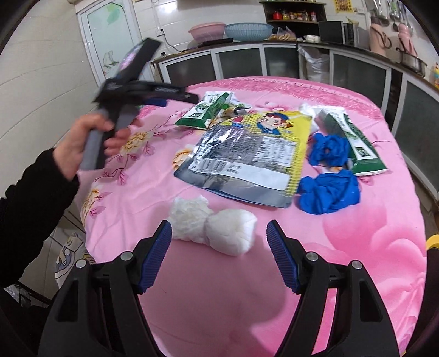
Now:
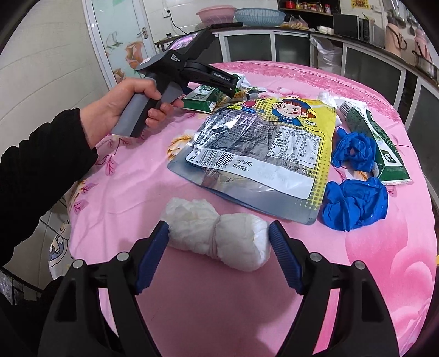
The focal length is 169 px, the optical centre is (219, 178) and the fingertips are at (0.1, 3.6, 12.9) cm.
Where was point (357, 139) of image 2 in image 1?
[330, 140]
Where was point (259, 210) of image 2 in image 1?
[247, 201]
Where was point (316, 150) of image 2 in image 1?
[292, 153]
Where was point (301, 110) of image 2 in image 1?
[281, 122]
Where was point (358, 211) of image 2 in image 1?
[330, 197]
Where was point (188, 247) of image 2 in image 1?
[189, 238]
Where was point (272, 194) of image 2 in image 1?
[257, 189]
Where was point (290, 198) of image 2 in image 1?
[271, 190]
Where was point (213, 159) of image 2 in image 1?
[210, 166]
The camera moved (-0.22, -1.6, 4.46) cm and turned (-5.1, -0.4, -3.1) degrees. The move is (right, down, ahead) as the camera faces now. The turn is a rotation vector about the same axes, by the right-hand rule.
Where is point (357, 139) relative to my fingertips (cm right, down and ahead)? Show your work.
In image 1: (330, 140)
Lens distortion: too large to triangulate
Depth by eye ≈ 14.9 cm
Right of the camera ≈ 16.6 cm
Down from the camera ≈ -4.7 cm
From the fingertips = (right, down, depth) − fingertips = (16.6, -4.7, 14.9) − (0.1, 3.6, 12.9) = (16.5, -8.3, 2.0) cm
Between the fingers? no
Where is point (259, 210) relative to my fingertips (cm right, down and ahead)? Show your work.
In image 1: (247, 201)
Lens distortion: small
Without the rotation = (247, 201) rotated by (5.1, 0.4, 3.1) degrees = (247, 187)
Shift in y = 187 − 210 = -23 px
Pixels from centre = 187 − 178 = 9 px
Depth = (focal length × move down − pixels from centre × move ahead) ÷ shift = (169 × (-1.6) − 9 × 4.46) ÷ (-23) = (-270.4 − 40.14) ÷ (-23) = -310.54 ÷ (-23) = 13.5 cm
Right of the camera = (x − centre x) × depth ÷ focal length = (259 − 219) × 13.5 ÷ 169 = 3.2 cm
Down from the camera = (y − centre y) × depth ÷ focal length = (210 − 178) × 13.5 ÷ 169 = 2.6 cm
From the fingertips = (right, down, depth) − fingertips = (3.2, 2.6, 13.5) − (0.1, 3.6, 12.9) = (3.1, -1.0, 0.6) cm
Between the fingers? maybe
